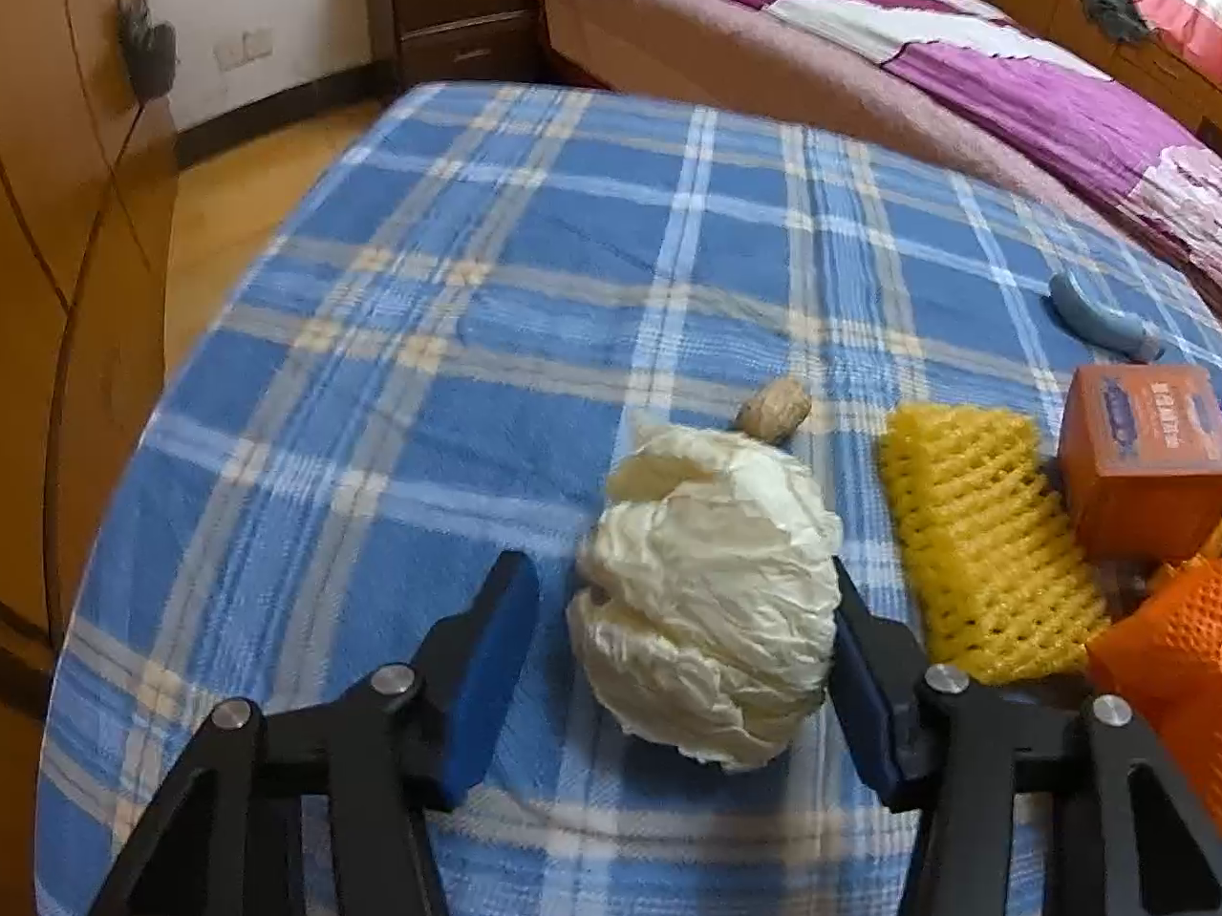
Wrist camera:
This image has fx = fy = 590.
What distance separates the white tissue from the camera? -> Maybe 9.0 cm.
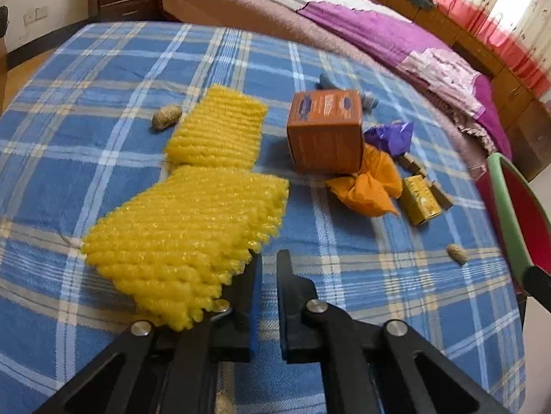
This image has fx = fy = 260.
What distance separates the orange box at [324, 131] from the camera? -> Maybe 15.4 cm.
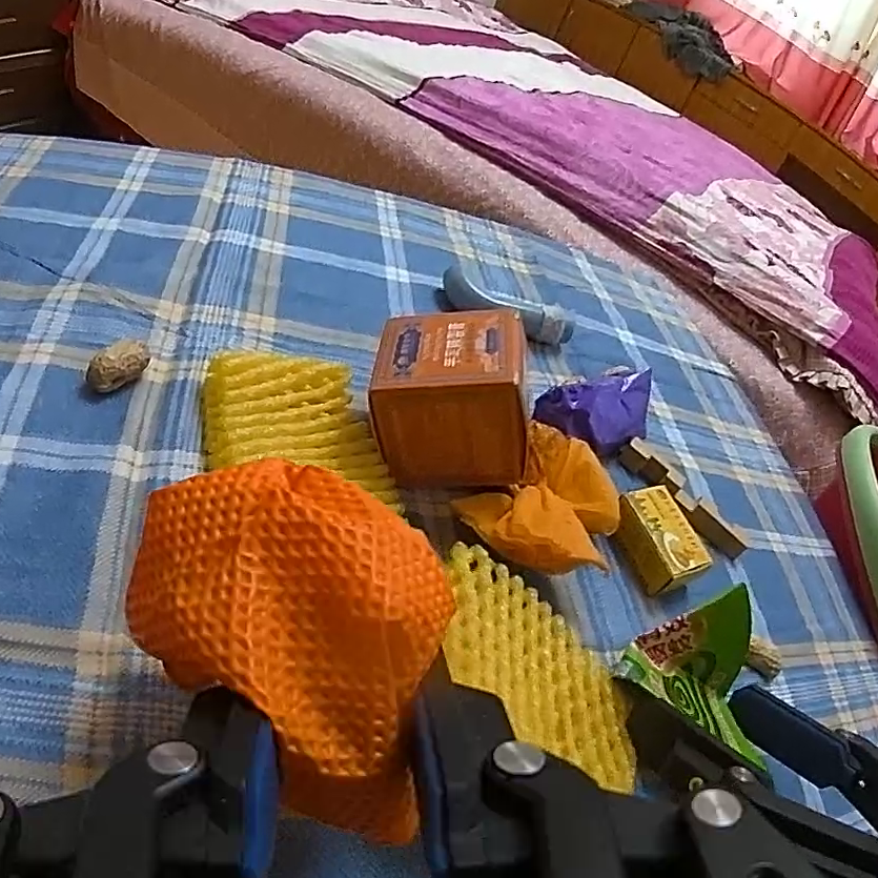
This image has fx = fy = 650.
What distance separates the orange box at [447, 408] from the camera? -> Maybe 19.9 cm.
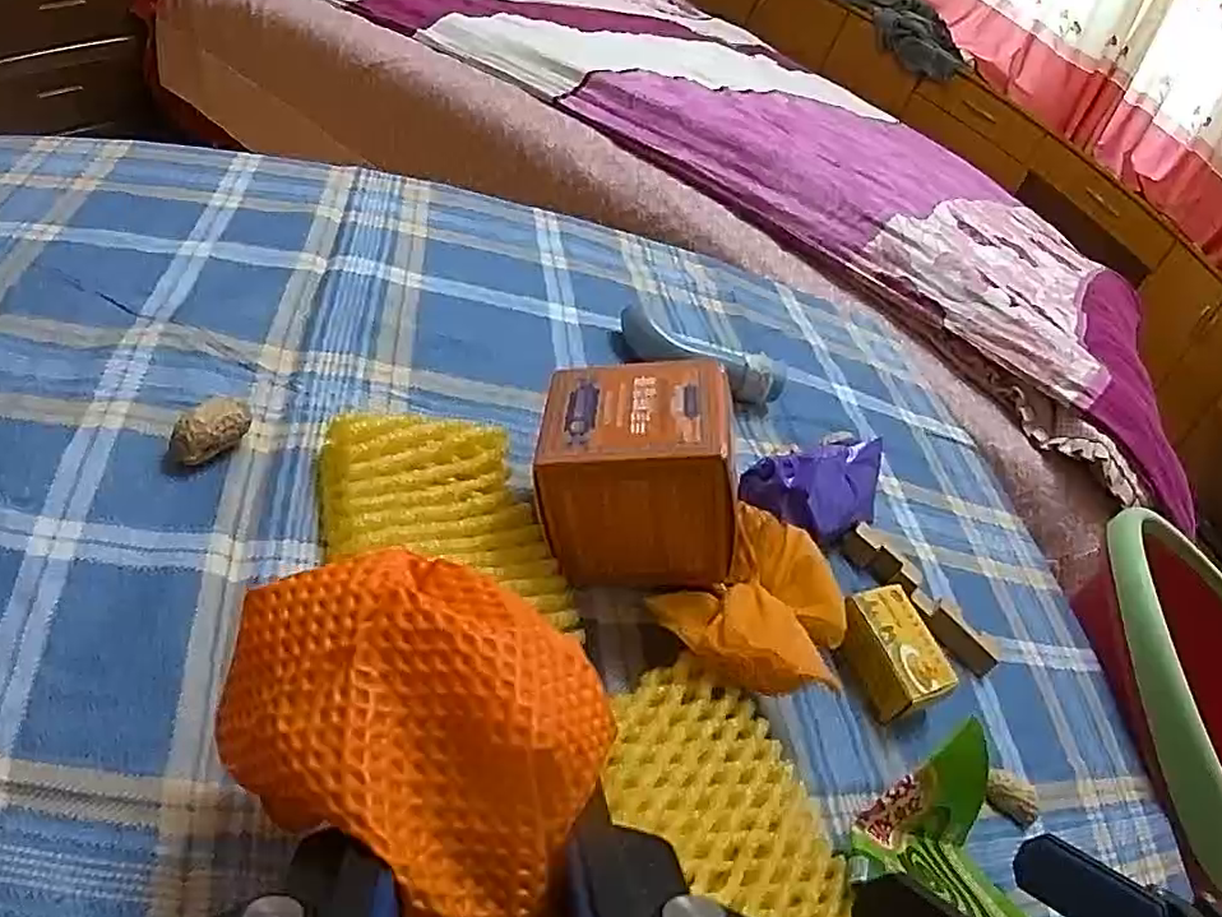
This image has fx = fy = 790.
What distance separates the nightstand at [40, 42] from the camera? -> Maybe 105.8 cm.
